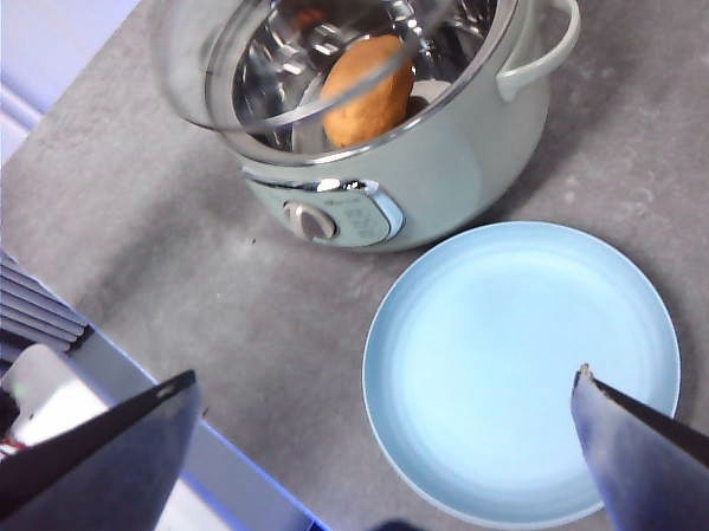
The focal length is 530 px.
What is the depth gap between the gripper fingertips and the lid at pixel (275, 50), along the approach direction only, in centimeters?

37.0 cm

From the wrist cam's point of view, where is the lid at pixel (275, 50) relative to the gripper's aim, horizontally and vertically, in centimeters?

left 9.3 cm, then up 9.1 cm

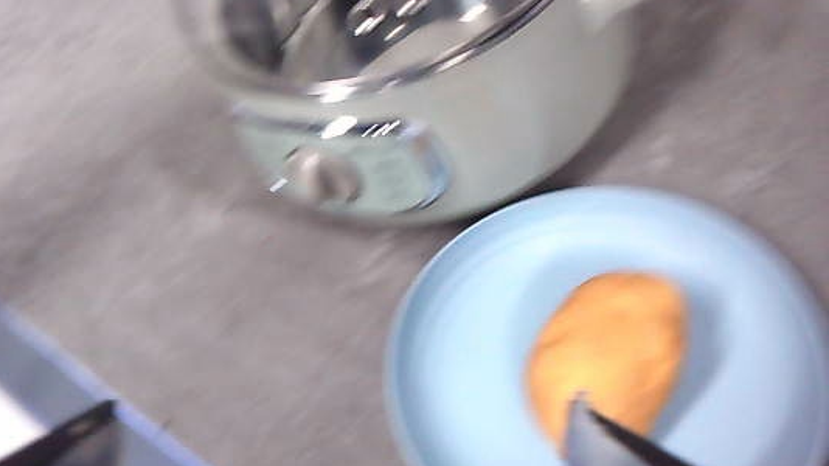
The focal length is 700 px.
What is the depth gap between the gripper fingertips and the lid at pixel (329, 6), along the approach direction only, in centimeters?

39.9 cm

From the wrist cam's point of view, where is the lid at pixel (329, 6) relative to the gripper's aim, horizontally and vertically, in centimeters?

left 0.9 cm, then up 7.5 cm

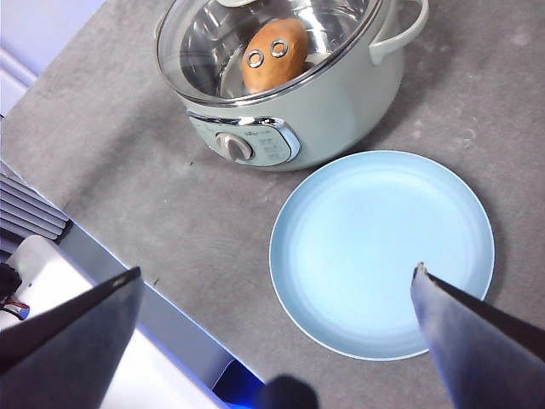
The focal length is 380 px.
What is the depth gap between the gripper fingertips and the lid at pixel (203, 37), along the approach direction only, in centimeters?

37.3 cm

From the wrist cam's point of view, where is the lid at pixel (203, 37) relative to the gripper's aim, horizontally and vertically, in centimeters?

left 8.8 cm, then up 9.0 cm

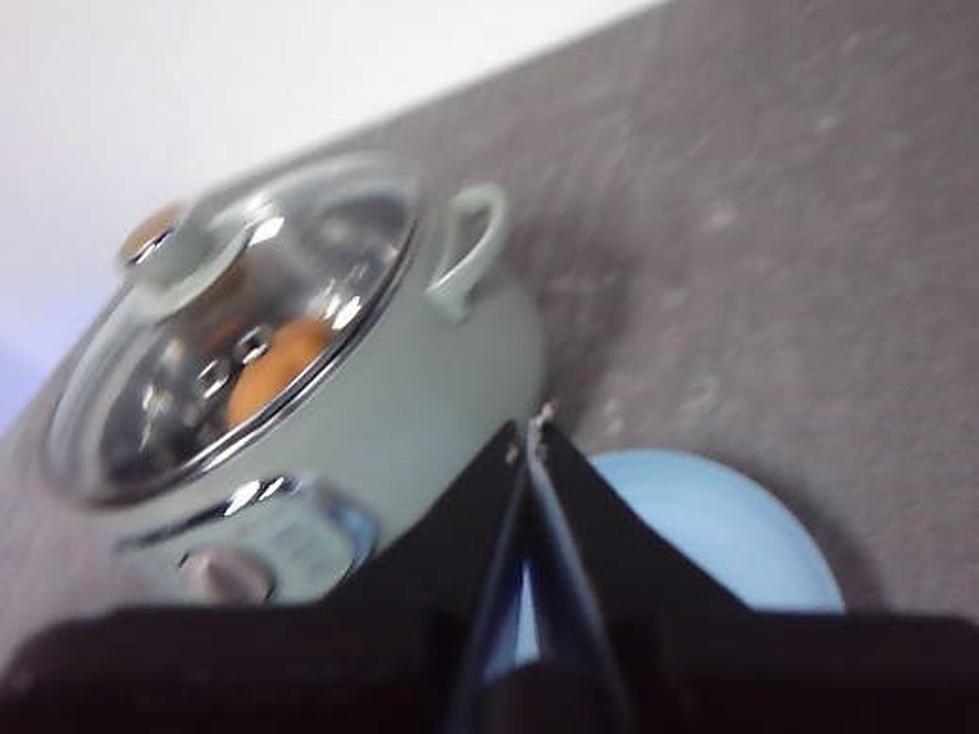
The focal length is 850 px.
What is the depth gap between the gripper fingertips and the lid, along the approach direction only, in centimeters?

35.5 cm

